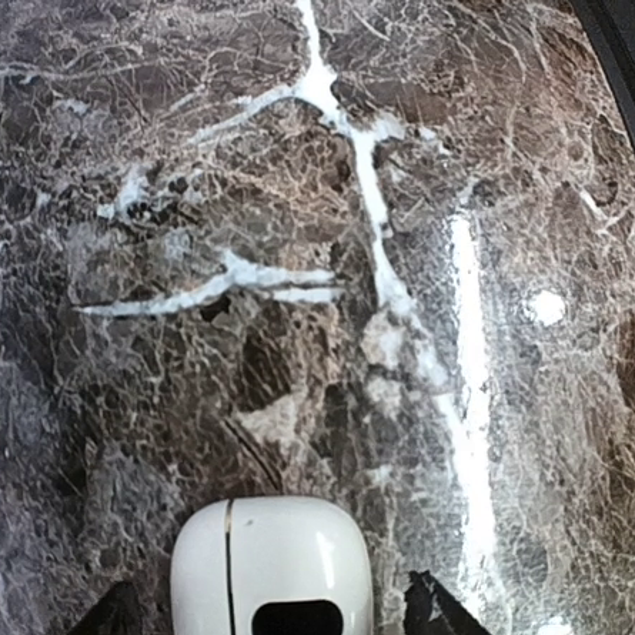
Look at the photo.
In the robot's wrist image, does the tool tip move up or down to aim at the small white plastic charging case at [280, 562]? Answer in a sentence. Answer: Seen from the hand camera, aiming at the small white plastic charging case calls for a shift up.
